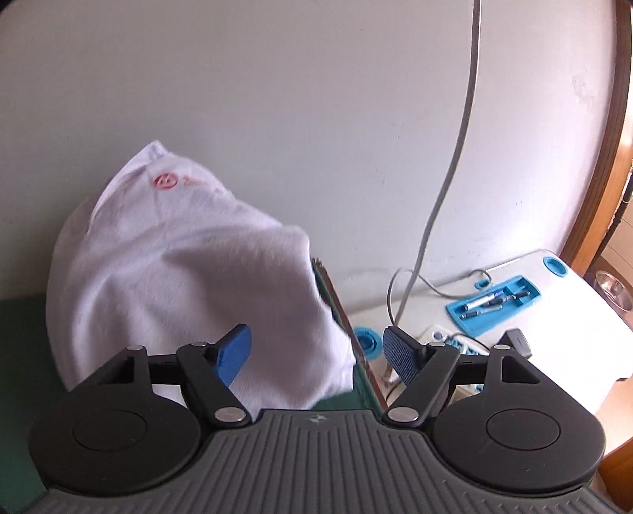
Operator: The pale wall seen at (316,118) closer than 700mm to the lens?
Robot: Yep
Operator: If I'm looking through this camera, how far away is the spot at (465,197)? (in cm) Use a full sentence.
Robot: The estimated depth of the spot at (465,197) from the camera is 50.4cm.
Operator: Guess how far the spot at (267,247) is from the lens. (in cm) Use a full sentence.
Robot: The spot at (267,247) appears at a camera distance of 17.5cm.
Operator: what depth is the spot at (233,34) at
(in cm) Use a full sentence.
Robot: Relative to the camera, the spot at (233,34) sits at a depth of 25.5cm.
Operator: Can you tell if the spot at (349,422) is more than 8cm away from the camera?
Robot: Nope
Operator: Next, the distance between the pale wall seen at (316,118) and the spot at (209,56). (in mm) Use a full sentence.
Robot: A string stretched from the pale wall seen at (316,118) to the spot at (209,56) would measure 157mm.
